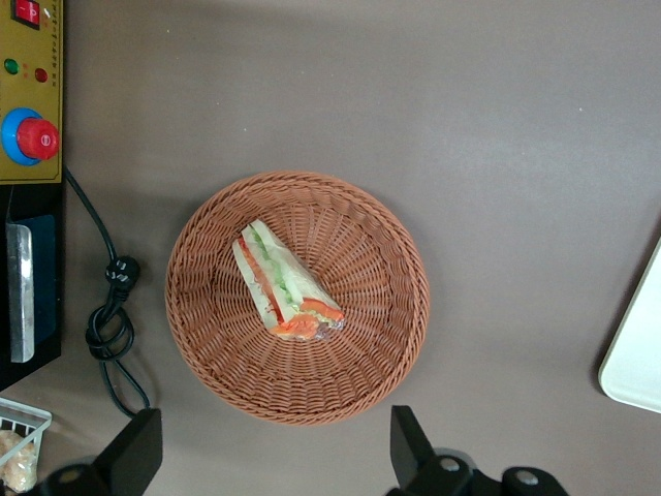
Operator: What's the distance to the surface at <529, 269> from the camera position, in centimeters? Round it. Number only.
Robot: 47
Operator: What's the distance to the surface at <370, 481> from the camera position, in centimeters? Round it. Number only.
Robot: 54
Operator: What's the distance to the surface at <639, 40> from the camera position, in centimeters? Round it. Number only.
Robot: 42
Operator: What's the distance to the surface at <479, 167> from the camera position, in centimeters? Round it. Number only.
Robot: 45
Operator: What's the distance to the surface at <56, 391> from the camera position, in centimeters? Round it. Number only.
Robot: 55
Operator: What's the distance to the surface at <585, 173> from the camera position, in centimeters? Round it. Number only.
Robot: 45
